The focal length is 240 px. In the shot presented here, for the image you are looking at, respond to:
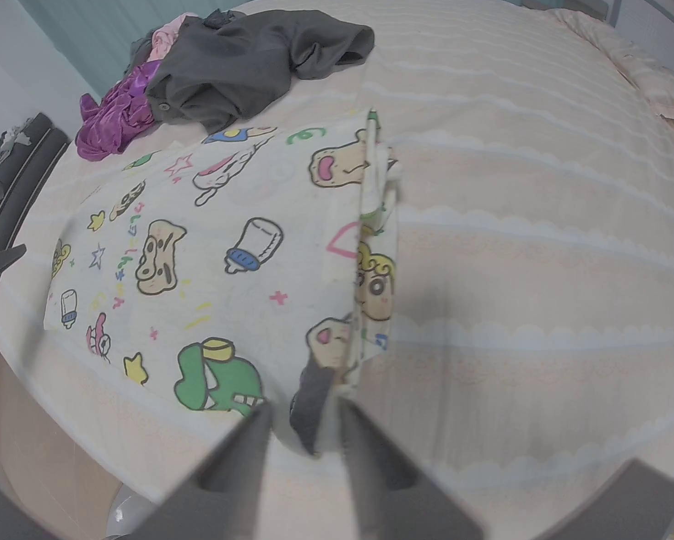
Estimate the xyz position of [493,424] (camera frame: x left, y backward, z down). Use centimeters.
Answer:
(-9.0, -10.5, 8.2)

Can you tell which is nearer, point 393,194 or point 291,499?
point 291,499

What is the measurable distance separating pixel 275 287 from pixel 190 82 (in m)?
0.212

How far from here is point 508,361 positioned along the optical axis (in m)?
0.117

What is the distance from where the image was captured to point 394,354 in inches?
4.89

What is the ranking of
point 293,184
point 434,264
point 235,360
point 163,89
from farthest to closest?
point 163,89 > point 434,264 > point 293,184 > point 235,360

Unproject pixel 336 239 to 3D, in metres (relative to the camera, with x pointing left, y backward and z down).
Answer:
(0.000, -0.099, -0.013)

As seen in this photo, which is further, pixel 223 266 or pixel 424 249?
pixel 424 249

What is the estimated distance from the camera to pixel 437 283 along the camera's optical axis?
0.453ft

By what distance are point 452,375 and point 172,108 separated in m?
0.357

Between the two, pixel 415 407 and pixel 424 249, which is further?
pixel 424 249

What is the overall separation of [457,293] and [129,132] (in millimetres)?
435

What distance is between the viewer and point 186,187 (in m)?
0.127

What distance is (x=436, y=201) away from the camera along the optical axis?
0.522 ft

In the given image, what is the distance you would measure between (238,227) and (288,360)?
0.065 m

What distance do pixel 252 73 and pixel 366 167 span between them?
0.183 meters

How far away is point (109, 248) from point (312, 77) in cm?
28.3

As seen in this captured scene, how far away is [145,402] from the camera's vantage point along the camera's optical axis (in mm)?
118

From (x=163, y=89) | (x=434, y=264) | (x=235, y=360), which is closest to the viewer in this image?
(x=235, y=360)

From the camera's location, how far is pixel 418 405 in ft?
0.370

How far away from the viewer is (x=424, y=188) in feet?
0.538

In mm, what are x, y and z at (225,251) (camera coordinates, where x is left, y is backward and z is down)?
(51, -101, -9)

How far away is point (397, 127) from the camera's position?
7.52 inches
